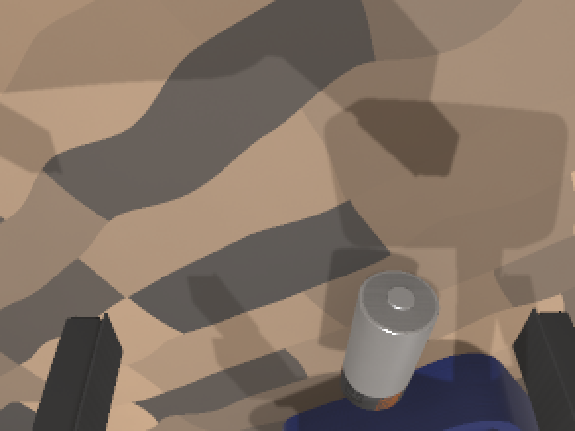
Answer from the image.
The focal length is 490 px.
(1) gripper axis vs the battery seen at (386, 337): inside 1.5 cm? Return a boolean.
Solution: False
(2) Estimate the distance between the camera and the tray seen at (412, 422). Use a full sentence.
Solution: The z-distance from the camera to the tray seen at (412, 422) is 18.9 cm.
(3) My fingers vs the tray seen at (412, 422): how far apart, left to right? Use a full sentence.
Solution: Measured sideways from the fingers, the position of the tray seen at (412, 422) is 4.4 cm to the right.
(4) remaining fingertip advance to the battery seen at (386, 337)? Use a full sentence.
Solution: Moving straight along its axis, the tool tip reaches the level of the battery seen at (386, 337) after 2.0 cm.
